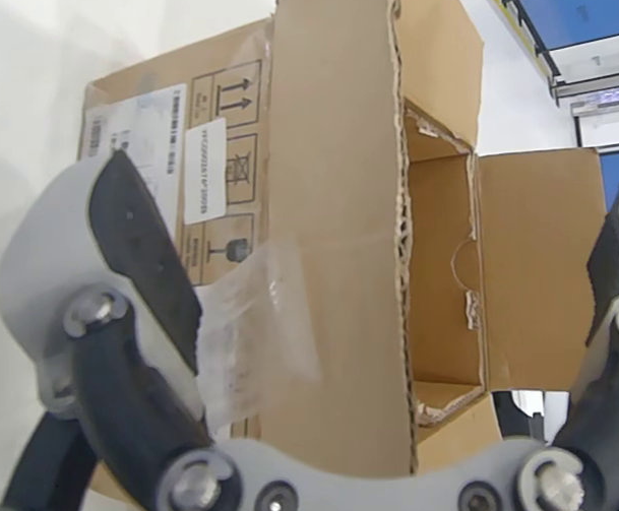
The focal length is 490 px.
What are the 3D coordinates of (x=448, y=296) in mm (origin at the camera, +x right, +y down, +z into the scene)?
(135, 40, 472)

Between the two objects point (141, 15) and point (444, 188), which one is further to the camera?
point (444, 188)

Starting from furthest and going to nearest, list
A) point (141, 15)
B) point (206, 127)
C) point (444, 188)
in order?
point (444, 188) > point (141, 15) > point (206, 127)

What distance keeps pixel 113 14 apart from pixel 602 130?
7.349m

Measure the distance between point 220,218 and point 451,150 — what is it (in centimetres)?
27.9

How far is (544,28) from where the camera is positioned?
4050 millimetres

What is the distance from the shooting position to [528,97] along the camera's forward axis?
4192 mm

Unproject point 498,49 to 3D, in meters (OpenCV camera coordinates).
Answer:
(1.490, -1.622, 3.497)

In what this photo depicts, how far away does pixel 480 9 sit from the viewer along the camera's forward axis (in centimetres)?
316.0

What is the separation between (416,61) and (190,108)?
0.175m

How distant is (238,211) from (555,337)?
1.093 ft

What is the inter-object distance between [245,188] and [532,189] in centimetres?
32.4

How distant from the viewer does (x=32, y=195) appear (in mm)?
305

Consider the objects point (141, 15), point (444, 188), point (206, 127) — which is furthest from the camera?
point (444, 188)

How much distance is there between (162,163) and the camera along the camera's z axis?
27.1 cm

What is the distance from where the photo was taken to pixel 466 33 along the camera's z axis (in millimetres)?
411

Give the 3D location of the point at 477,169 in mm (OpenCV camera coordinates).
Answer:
(167, -85, 465)

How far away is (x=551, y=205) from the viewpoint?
0.435 meters

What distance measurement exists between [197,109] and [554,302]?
353 millimetres

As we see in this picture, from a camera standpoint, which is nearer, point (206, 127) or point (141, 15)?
point (206, 127)

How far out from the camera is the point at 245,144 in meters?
0.234

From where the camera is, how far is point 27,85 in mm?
299
